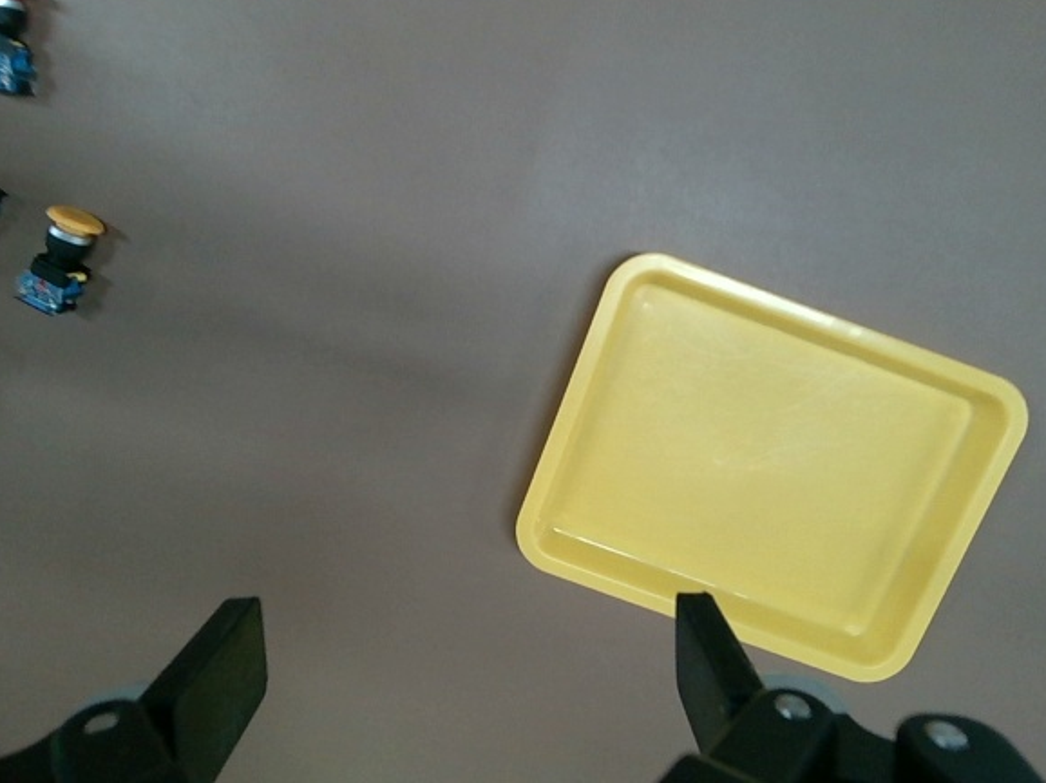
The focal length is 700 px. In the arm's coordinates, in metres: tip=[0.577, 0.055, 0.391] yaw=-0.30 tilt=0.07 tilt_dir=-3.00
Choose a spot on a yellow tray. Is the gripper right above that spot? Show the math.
Yellow tray: at (755, 449)
Spot straight below the gripper: (530, 354)
Offset right in the image ~ 0.177 m
Offset up in the image ~ -0.078 m
Image right, in the arm's axes = (cos(yaw), sin(yaw)) = (cos(-0.30), sin(-0.30)) = (0.955, -0.296)
Image up, in the arm's axes = (-sin(yaw), cos(yaw)) = (0.296, 0.955)
Move = offset right * image right + offset up * image up = 0.177 * (0.955, -0.296) + (-0.078) * (0.296, 0.955) = (0.146, -0.127) m
Goal = tip + move = (0.577, 0.055) + (0.146, -0.127) = (0.723, -0.072) m
Length of the move = sqrt(0.146**2 + (-0.127)**2) = 0.194 m
Lined up (within 0.02 m)? 0.194 >= 0.02, so no
